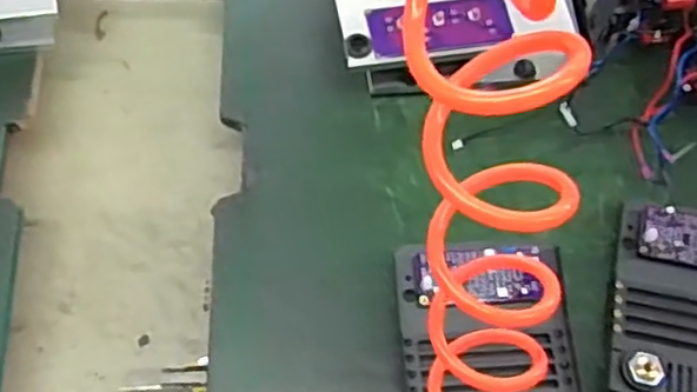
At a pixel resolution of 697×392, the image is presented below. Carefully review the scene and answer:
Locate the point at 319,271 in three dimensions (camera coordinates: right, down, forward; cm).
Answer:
(-2.7, 7.1, 74.5)

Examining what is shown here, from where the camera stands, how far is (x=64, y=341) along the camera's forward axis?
0.770 metres

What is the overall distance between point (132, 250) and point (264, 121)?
0.647 ft

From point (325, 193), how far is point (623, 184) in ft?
0.966

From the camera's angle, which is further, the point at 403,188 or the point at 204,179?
the point at 204,179

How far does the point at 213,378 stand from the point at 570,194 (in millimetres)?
426

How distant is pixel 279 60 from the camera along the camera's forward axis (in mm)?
812

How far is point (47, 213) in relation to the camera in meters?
0.825

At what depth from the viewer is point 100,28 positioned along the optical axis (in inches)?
35.77

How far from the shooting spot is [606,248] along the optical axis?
2.455ft

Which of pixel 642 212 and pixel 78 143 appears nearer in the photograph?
pixel 642 212

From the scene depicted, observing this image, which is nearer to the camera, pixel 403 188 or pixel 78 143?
pixel 403 188

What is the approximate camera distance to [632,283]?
733mm

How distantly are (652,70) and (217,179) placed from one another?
470 mm

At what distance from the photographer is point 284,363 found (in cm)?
69.9

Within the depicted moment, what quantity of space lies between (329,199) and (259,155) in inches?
3.13

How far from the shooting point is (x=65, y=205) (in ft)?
2.728

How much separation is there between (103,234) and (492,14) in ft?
1.487

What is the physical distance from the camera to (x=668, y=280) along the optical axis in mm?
732

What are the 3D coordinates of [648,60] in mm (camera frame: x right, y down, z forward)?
(309, -139, 831)

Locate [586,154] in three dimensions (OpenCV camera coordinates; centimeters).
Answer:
(23.7, -4.0, 79.5)
